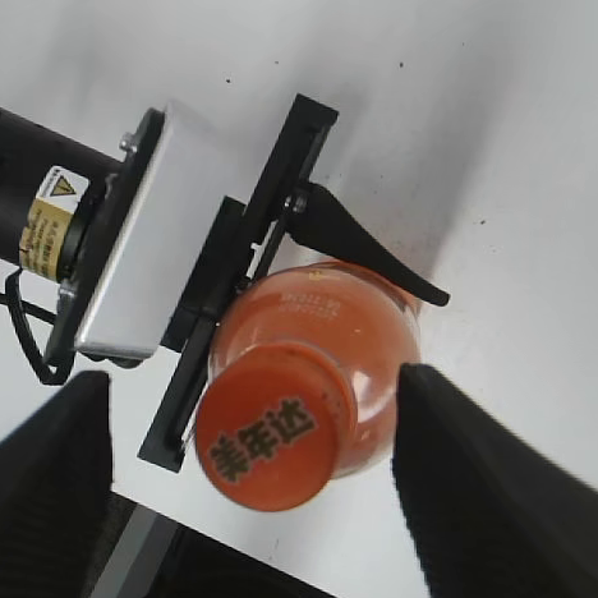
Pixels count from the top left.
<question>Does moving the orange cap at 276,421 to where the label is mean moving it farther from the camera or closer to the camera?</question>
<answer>farther</answer>
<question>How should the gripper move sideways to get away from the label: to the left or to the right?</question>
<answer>right</answer>
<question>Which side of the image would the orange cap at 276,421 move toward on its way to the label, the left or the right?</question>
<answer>left</answer>
